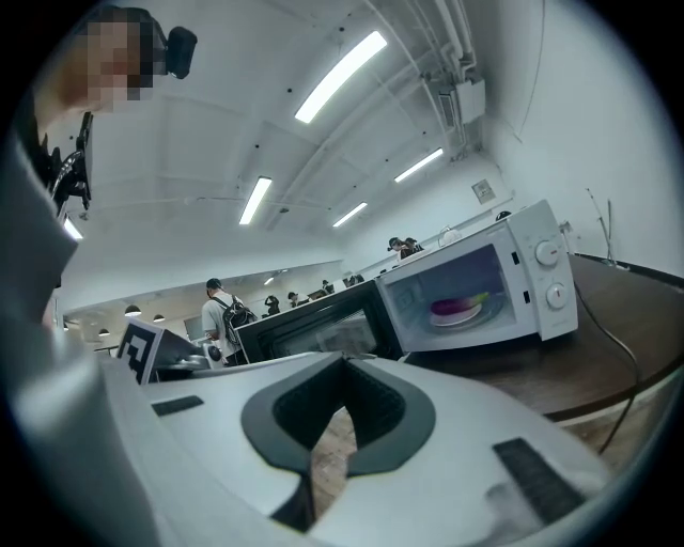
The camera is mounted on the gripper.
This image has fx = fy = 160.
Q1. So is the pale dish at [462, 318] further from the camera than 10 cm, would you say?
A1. yes

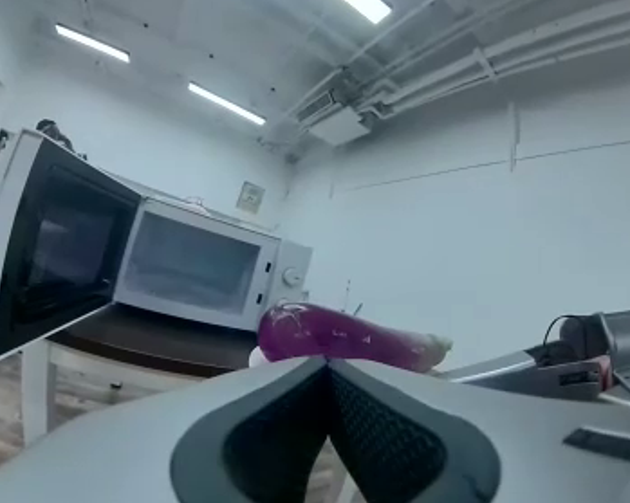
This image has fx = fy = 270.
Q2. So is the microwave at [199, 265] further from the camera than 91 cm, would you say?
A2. no

